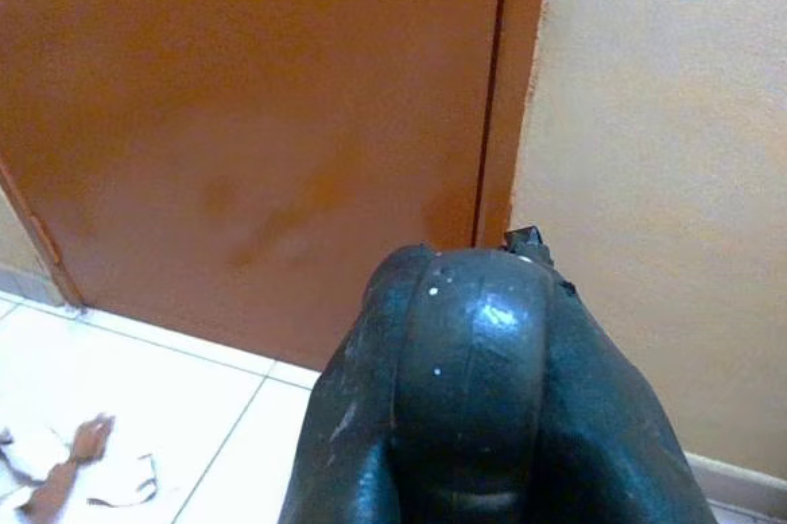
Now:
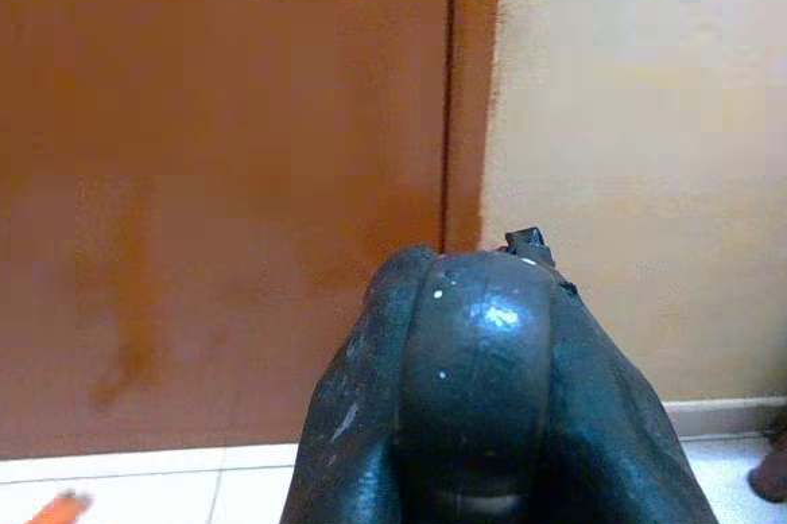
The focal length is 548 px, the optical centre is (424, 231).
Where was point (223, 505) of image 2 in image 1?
[257, 406]
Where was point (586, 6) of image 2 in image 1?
[627, 15]
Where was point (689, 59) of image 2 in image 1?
[733, 86]
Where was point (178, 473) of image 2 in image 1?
[233, 369]
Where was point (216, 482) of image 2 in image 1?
[258, 386]
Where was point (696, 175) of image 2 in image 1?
[735, 211]
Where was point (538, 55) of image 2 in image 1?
[576, 57]
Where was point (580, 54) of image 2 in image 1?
[617, 62]
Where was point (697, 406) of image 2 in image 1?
[726, 469]
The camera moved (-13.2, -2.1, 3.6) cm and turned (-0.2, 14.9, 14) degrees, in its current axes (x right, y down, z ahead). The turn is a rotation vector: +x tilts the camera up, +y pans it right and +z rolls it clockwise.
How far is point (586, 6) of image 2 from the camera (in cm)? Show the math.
Match in image 1: (627, 15)
Lens distortion: small
Without the rotation = (627, 15) rotated by (0.2, -14.9, -14) degrees = (423, -1)
Parallax in x = 423 - 586 = -163 px
Pixels from centre = 423 - 424 = -1 px
Depth = (focal length × move right - pixels from centre × move ahead) / parallax = (548 × (-13.2) - (-1) × 3.6) / (-163) = (-7233.6 - (-3.6)) / (-163) = -7230 / (-163) = 44.4 cm
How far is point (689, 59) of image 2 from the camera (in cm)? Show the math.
Match in image 1: (733, 86)
Lens distortion: small
Without the rotation = (733, 86) rotated by (0.2, -14.9, -14) degrees = (529, 50)
Parallax in x = 529 - 689 = -160 px
Pixels from centre = 529 - 424 = 105 px
Depth = (focal length × move right - pixels from centre × move ahead) / parallax = (548 × (-13.2) - 105 × 3.6) / (-160) = (-7233.6 - 378) / (-160) = -7611.6 / (-160) = 47.6 cm
